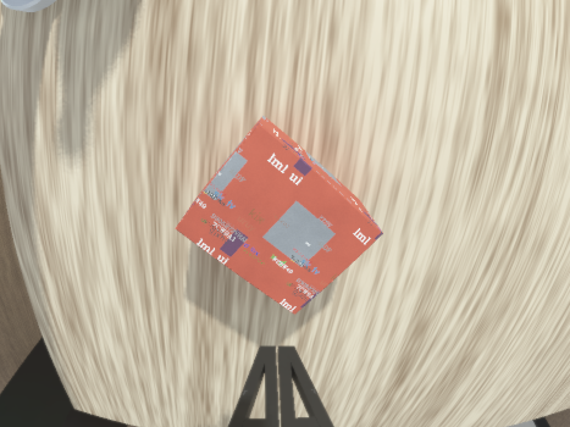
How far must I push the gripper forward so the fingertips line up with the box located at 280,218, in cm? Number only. 10.9
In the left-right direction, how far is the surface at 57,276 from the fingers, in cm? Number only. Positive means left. +22.6
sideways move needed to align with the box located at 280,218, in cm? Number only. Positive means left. -0.6
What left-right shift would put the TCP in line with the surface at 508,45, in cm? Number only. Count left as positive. -20.8
